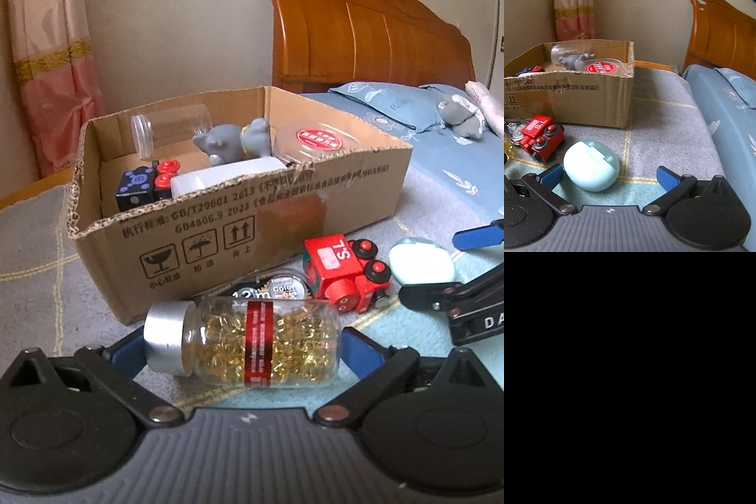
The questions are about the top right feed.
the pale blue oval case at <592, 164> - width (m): 0.054
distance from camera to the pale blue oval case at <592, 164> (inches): 5.1
